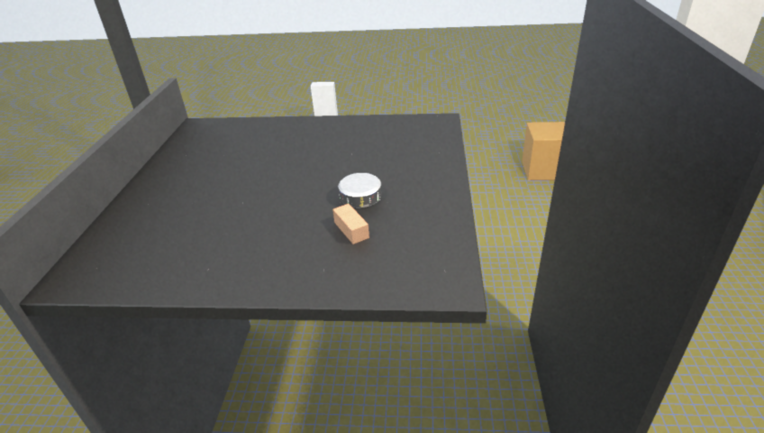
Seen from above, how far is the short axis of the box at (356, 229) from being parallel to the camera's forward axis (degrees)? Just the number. 60
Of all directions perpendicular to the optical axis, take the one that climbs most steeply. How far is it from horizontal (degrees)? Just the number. 54
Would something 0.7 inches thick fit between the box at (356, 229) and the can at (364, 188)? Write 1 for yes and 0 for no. 1
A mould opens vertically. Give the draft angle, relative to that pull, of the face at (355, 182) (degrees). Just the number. 90
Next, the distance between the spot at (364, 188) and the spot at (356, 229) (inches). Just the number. 4.9
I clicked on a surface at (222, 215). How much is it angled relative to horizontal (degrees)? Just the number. 0
